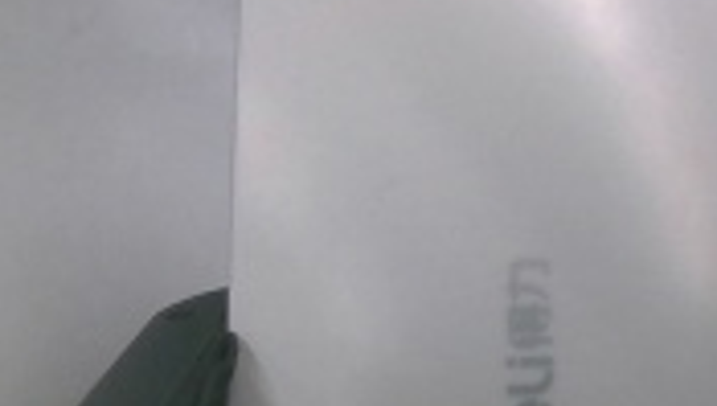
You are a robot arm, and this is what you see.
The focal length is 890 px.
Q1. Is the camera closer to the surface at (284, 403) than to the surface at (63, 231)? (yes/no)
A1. yes

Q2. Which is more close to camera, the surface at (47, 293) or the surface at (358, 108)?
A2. the surface at (358, 108)

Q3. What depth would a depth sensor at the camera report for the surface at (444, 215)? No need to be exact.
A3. 90 millimetres

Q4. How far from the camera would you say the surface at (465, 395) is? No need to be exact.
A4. 85 millimetres

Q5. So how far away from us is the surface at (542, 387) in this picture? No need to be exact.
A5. 84 millimetres

